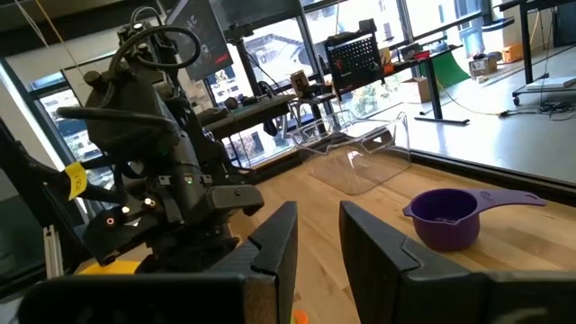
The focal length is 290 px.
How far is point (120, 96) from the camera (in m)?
0.25
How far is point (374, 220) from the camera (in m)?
0.09
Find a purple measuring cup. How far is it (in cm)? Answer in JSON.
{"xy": [445, 210], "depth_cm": 36.5}
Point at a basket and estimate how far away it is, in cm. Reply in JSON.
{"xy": [355, 148], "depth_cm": 75.5}
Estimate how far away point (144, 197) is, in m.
0.26
